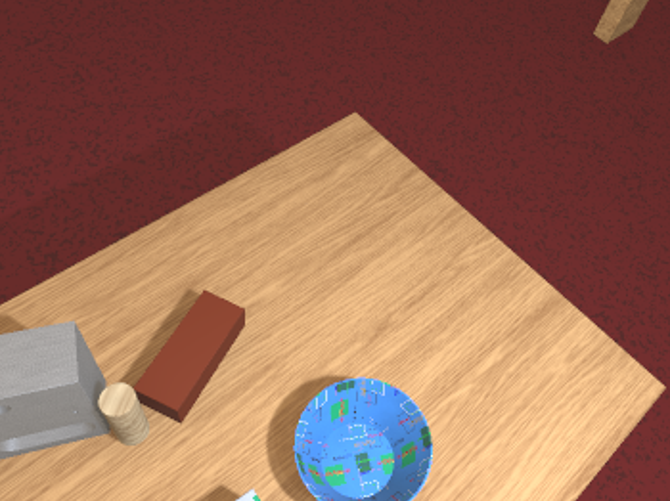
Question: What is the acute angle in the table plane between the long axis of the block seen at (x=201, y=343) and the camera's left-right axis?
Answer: About 64°.

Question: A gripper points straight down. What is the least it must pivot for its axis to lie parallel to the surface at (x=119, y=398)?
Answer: About 90°.

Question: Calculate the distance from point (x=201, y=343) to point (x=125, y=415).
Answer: About 0.10 m.

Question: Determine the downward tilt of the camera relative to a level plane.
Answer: About 56°.

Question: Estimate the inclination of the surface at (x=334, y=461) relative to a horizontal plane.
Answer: About 0°.

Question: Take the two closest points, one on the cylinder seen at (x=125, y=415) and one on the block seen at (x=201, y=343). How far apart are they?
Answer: About 0.01 m.

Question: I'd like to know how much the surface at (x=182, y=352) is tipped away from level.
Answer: About 0°.

